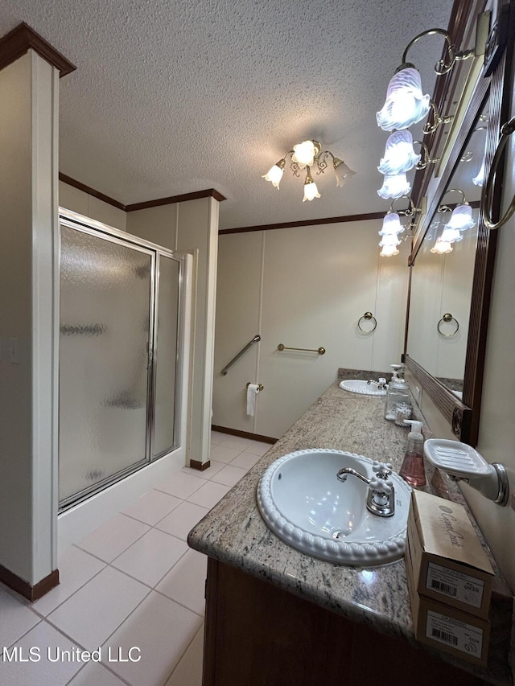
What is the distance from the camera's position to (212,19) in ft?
3.06

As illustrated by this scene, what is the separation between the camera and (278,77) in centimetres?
113

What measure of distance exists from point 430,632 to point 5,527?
5.40 feet

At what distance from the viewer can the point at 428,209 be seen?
4.54 feet

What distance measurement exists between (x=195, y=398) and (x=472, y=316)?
2.05 metres

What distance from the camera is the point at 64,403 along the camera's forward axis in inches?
58.8

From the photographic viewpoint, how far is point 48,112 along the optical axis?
1.08 meters

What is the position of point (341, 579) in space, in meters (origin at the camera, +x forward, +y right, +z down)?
(0.49, 0.15, 0.43)

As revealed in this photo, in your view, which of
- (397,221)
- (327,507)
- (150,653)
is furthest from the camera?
(397,221)

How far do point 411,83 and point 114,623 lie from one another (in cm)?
217

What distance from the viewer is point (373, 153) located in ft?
5.16

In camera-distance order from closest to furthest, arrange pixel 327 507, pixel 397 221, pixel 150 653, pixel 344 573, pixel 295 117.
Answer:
pixel 344 573
pixel 327 507
pixel 150 653
pixel 295 117
pixel 397 221

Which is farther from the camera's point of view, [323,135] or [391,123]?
[323,135]

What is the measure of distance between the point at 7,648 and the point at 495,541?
1.64 metres

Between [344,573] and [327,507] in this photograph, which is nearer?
[344,573]

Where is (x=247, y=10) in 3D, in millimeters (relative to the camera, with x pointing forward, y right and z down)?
(900, -33, -1106)

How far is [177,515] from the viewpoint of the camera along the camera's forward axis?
1756mm

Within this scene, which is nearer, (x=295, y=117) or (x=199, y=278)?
(x=295, y=117)

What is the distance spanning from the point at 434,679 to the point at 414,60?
1.76 meters

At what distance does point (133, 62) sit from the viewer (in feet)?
3.60

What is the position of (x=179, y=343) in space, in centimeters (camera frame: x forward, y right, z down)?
(226, -65, 1)

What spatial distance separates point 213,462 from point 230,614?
203cm

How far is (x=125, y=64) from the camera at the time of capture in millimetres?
1109
